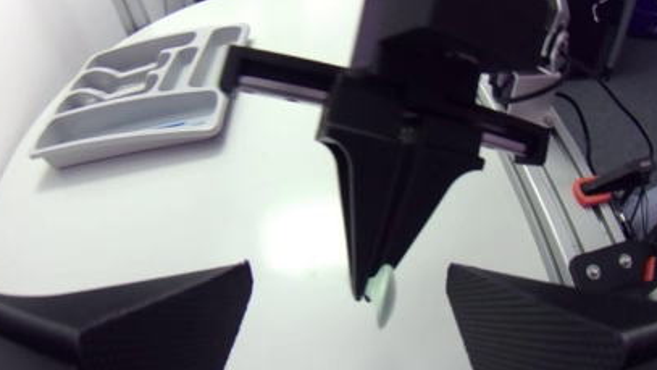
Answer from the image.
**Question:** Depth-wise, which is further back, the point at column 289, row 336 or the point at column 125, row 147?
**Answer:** point at column 125, row 147

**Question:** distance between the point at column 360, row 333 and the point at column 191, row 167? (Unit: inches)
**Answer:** 12

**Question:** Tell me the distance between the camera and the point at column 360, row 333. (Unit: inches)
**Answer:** 12

